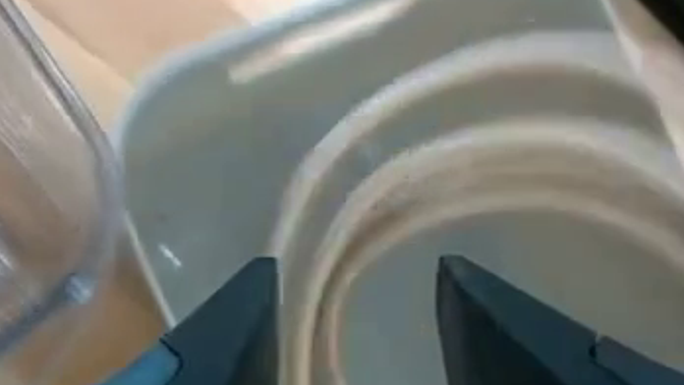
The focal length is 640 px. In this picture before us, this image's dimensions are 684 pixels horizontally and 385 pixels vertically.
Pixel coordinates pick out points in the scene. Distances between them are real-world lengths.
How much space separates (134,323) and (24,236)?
40 millimetres

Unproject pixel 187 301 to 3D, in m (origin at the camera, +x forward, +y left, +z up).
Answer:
(0.192, 0.047, -0.033)

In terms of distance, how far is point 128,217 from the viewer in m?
0.188

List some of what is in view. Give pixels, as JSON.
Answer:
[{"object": "white bin", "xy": [474, 30]}]

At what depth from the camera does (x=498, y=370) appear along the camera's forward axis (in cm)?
8.8

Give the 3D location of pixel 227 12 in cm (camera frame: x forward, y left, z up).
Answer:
(21.9, 4.0, 6.2)

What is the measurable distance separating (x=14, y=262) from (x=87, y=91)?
5.6 cm

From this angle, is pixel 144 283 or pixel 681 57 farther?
pixel 681 57

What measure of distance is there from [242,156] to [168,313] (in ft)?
0.171

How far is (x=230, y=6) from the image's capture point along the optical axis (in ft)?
0.721

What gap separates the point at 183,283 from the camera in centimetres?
19.2

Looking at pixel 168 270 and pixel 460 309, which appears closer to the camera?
pixel 460 309

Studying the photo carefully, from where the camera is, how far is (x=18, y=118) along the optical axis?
18.4cm

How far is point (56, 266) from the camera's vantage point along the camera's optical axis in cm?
18.2

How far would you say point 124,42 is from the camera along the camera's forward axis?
0.660ft

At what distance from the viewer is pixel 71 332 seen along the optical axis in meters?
0.180

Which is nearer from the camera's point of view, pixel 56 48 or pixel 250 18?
pixel 56 48
